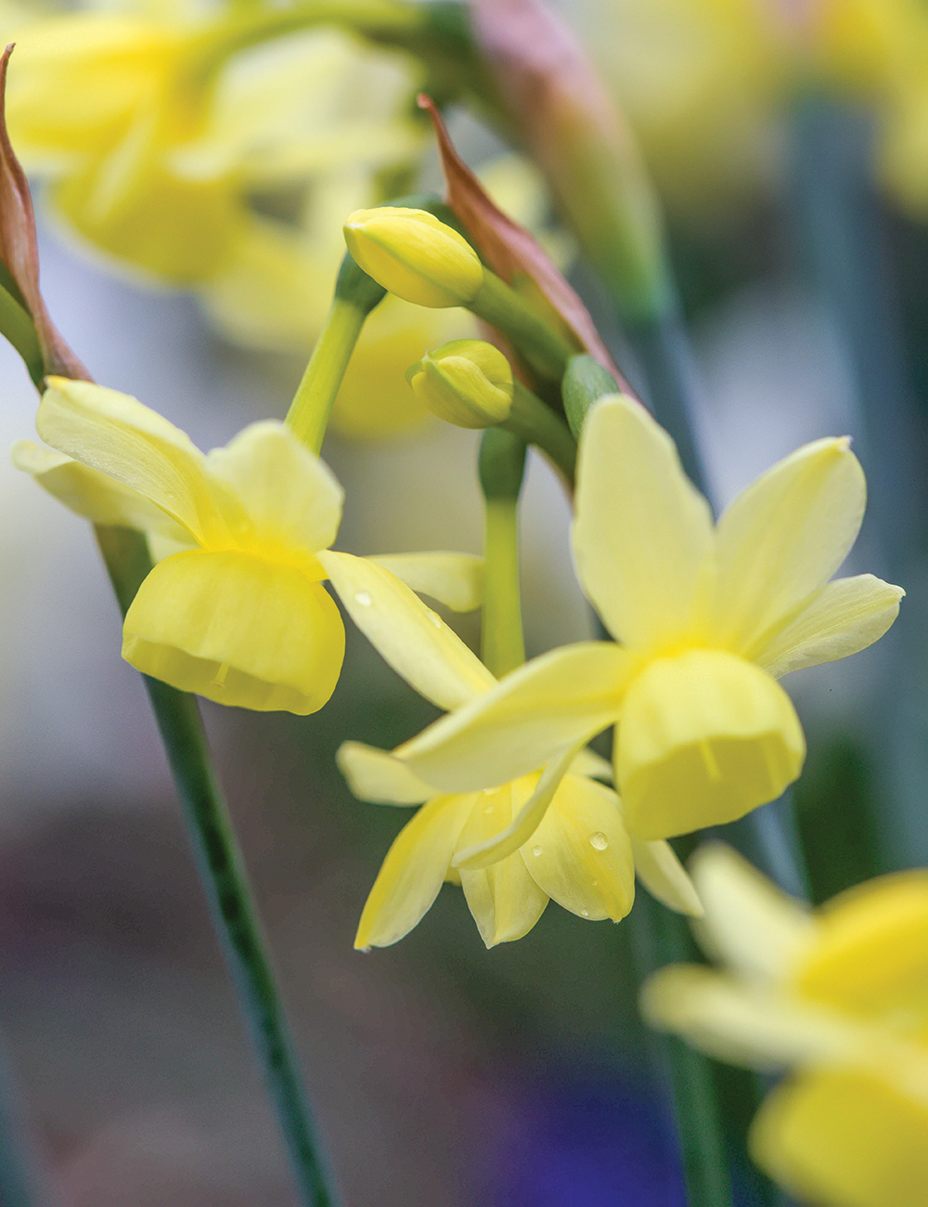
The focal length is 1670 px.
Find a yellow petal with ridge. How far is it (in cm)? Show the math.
Location: (638, 526)
Opposite edges: (617, 396), (655, 640)
Span in pixels = √((655 − 617)² + (640 − 396)²) = 247 px
Real span ≈ 2.2 cm
Distance = focal length × real span / span in pixels = 1670 × 2.2 / 247 = 14.9 cm
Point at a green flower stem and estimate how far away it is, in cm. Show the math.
Location: (501, 551)
Opposite edges: (496, 427), (501, 676)
Span in pixels = √((501 − 496)² + (676 − 427)²) = 249 px
Real span ≈ 2.7 cm
Distance = focal length × real span / span in pixels = 1670 × 2.7 / 249 = 18.1 cm
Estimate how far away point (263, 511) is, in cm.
16.0
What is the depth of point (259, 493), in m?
0.16
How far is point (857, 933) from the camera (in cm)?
11.7
